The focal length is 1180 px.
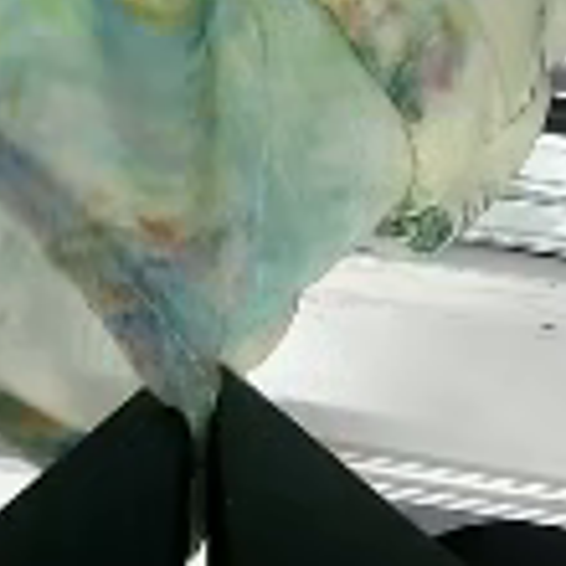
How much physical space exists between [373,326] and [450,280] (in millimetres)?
30

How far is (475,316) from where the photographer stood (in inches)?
15.20

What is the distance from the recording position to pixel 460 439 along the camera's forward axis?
0.41 m

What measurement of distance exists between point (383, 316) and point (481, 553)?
0.10m

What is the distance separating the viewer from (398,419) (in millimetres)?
407

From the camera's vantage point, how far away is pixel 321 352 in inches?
15.61

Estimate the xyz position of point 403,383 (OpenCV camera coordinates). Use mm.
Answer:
(40, 34, 400)

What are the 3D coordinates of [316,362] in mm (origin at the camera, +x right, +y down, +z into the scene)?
(11, 27, 399)

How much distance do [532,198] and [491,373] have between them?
64 mm

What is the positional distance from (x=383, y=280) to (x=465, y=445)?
6.9 centimetres

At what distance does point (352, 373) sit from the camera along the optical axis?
0.40 metres

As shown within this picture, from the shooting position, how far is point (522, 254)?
1.228ft

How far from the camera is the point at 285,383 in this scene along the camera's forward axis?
0.40 meters

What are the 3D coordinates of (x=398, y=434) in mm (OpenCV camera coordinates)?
(39, 52, 410)

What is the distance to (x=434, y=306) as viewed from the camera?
385mm

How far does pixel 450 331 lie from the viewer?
1.277 feet
